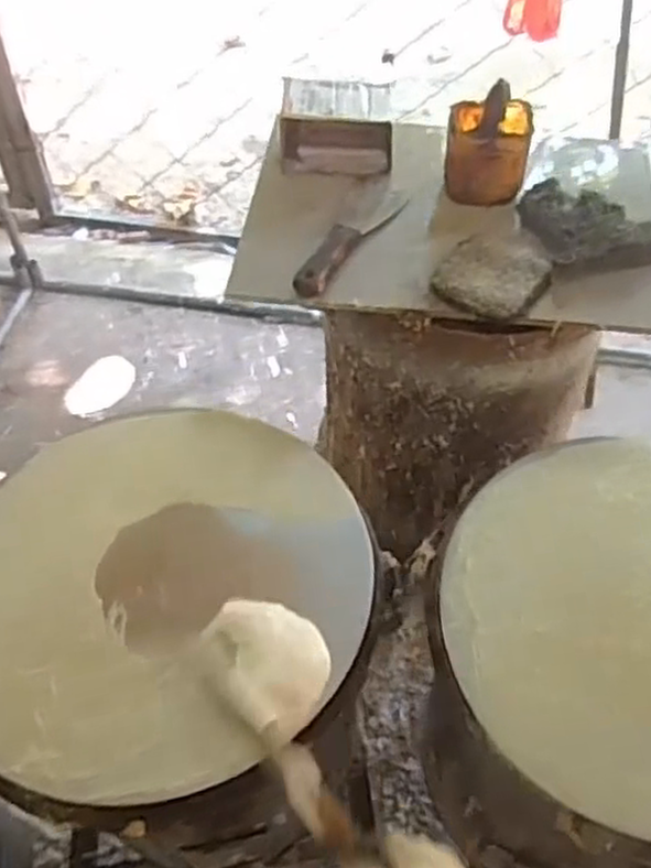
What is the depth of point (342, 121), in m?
0.92
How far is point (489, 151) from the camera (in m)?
0.86
